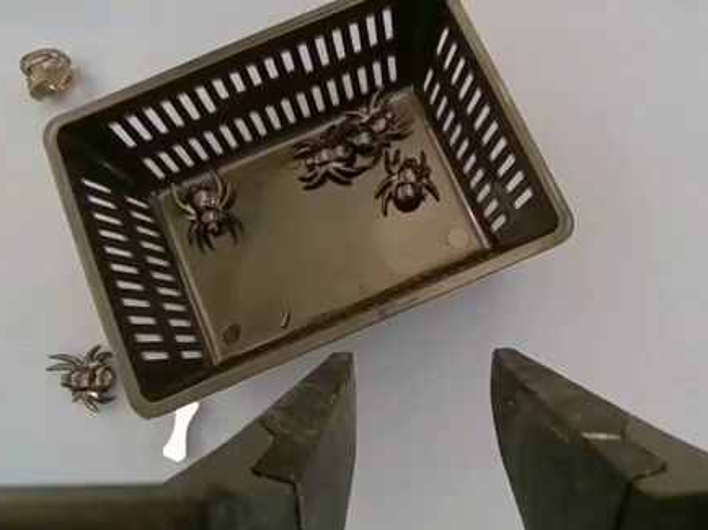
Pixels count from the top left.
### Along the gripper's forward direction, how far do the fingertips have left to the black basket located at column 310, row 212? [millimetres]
Approx. 134 millimetres.

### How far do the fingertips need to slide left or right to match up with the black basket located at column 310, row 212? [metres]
Probably 0.036 metres left.

